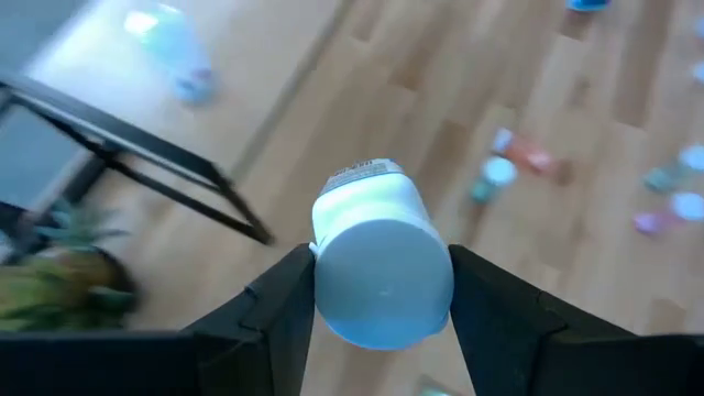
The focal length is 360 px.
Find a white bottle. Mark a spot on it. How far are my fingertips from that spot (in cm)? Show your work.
Where the fingertips would meet: pixel (387, 263), depth: about 11.0 cm
White bottle: pixel (385, 284), depth: about 9.1 cm
Ahead = object depth - fingertip depth = 9.1 - 11.0 = -1.9 cm
Right of the fingertips: about -0.2 cm
Down from the fingertips: about 0.2 cm
Straight-line distance = sqrt(ahead^2 + right^2 + down^2) = sqrt((-1.9)^2 + (-0.2)^2 + 0.2^2) = 1.9 cm
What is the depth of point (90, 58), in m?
0.279
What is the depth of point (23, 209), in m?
0.379
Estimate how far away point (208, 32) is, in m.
0.287
